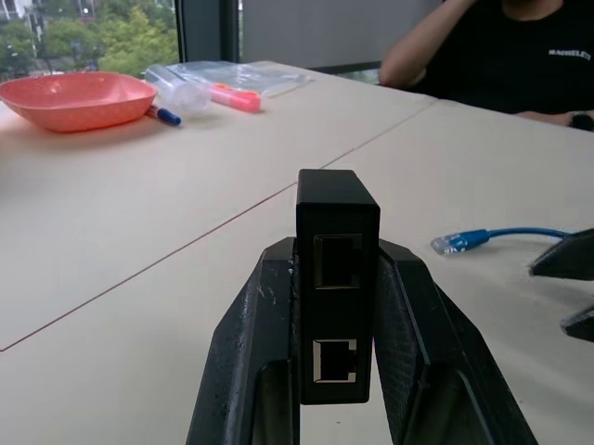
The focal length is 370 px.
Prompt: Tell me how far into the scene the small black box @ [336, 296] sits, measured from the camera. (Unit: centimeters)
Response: 8.6cm.

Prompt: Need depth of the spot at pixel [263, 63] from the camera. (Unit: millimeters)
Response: 744mm.

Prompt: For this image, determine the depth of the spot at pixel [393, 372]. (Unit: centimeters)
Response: 7.0cm.

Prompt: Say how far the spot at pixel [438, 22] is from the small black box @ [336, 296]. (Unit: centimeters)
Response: 93.9cm.

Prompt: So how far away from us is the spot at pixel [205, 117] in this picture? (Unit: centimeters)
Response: 46.8cm.

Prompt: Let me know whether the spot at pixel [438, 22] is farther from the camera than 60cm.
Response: Yes.

